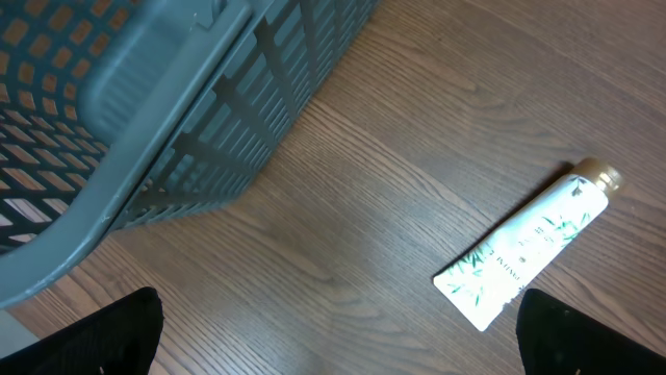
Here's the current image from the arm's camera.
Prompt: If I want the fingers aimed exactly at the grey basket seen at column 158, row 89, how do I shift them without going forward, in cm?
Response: I'd say 7.2 cm left and 4.8 cm up.

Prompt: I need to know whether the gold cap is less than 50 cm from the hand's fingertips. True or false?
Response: true

